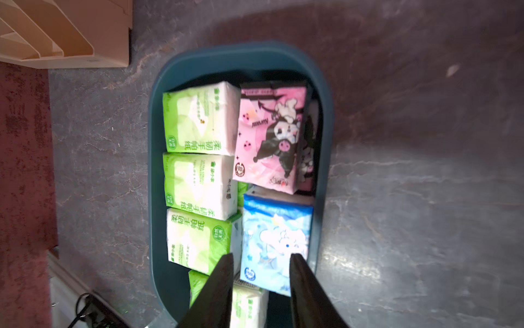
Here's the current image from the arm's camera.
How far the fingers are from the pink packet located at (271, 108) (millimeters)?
90 millimeters.
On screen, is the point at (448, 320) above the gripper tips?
No.
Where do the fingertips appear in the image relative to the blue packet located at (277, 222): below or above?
Below.
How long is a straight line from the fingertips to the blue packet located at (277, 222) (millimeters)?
43 millimeters.
